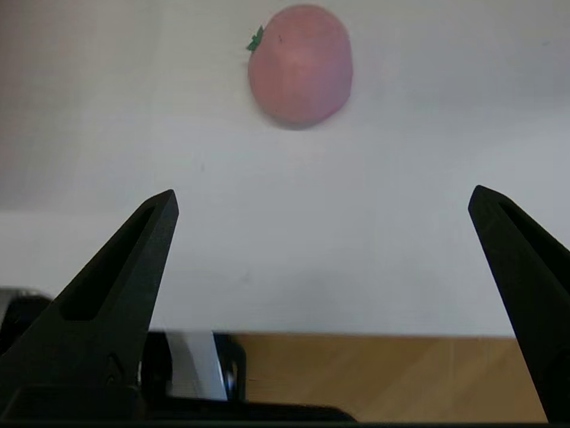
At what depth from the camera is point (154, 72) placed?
255 mm

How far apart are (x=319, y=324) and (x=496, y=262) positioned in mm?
164

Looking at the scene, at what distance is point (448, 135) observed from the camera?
0.269 m

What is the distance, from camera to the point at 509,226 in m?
0.101

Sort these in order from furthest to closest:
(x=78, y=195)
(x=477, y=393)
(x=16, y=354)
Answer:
(x=477, y=393), (x=78, y=195), (x=16, y=354)

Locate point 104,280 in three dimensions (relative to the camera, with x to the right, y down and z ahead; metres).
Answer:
(-0.042, 0.015, 0.089)

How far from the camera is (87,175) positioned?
248 mm

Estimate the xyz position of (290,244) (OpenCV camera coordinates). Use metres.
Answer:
(0.003, 0.020, 0.256)

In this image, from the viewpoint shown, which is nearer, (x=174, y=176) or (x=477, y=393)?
(x=174, y=176)

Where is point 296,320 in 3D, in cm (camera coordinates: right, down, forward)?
(0.8, 7.1, 25.4)

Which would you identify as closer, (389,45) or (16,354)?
(16,354)

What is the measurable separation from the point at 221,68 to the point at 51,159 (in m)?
0.125

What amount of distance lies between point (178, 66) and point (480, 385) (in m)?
0.873

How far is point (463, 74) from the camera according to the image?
0.272m

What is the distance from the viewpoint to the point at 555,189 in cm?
27.3

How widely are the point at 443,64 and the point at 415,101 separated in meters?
0.035

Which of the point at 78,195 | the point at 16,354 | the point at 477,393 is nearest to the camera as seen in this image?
the point at 16,354

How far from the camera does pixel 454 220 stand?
26.6cm

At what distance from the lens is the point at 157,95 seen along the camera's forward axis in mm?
254

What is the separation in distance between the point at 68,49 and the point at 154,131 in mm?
77

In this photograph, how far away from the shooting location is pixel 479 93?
272mm

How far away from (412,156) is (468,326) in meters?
0.123

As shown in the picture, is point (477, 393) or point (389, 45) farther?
point (477, 393)
